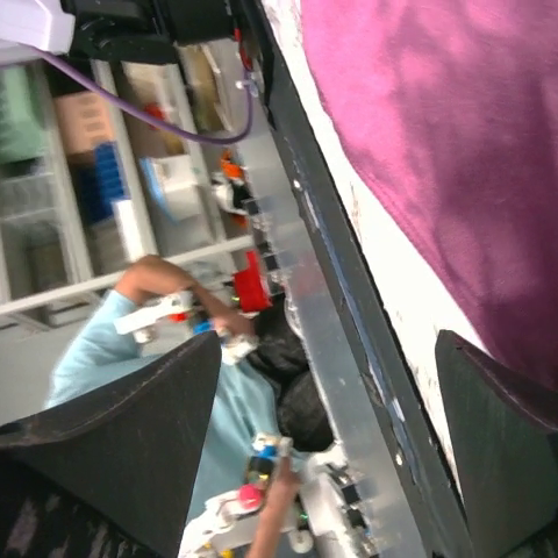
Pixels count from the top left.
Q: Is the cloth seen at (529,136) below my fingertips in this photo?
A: No.
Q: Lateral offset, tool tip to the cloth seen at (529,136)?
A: That's 4.9cm right.
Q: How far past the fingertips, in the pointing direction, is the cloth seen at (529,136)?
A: Still 1.3cm.
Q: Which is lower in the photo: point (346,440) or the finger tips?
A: In the photo, point (346,440) appears lower than the finger tips.
